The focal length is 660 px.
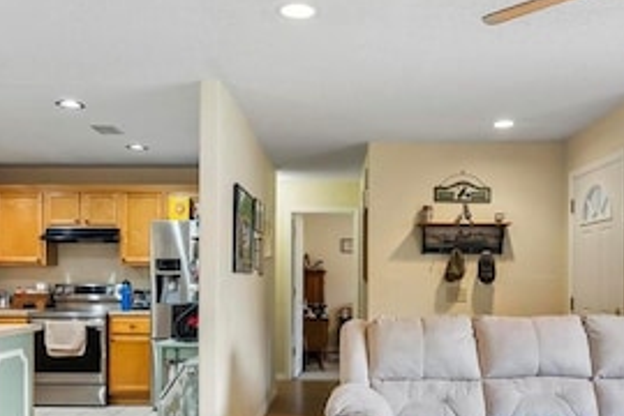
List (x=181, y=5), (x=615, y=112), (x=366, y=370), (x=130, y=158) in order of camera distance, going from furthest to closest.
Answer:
(x=130, y=158), (x=615, y=112), (x=366, y=370), (x=181, y=5)

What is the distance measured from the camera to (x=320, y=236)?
984 cm

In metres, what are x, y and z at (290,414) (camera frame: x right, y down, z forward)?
(-0.19, 1.84, 5.63)

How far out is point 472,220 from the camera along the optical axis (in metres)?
5.49

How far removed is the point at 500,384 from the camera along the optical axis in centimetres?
340

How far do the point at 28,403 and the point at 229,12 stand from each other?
294cm

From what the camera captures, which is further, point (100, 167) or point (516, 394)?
point (100, 167)

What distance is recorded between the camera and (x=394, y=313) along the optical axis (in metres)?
5.45

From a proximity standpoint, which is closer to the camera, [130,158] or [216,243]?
[216,243]

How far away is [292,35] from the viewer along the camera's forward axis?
3.21 metres

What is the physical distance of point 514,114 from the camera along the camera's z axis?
185 inches

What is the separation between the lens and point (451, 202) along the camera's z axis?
18.2ft

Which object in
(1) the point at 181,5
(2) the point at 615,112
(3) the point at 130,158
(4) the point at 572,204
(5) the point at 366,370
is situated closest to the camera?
(1) the point at 181,5

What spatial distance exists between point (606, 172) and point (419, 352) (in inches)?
86.9

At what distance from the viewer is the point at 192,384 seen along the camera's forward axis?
4.02 meters

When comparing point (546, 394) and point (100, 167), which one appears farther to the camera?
point (100, 167)

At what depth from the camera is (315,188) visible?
798 centimetres

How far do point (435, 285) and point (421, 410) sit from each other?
7.51 feet

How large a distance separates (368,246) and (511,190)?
1308 millimetres

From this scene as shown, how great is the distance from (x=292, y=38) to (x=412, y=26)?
22.6 inches

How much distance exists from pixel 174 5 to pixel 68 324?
4035 millimetres

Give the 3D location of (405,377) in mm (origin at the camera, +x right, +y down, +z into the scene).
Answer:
(505, 917, 3419)

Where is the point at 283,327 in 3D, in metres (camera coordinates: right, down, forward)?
(-0.33, 1.43, 7.64)
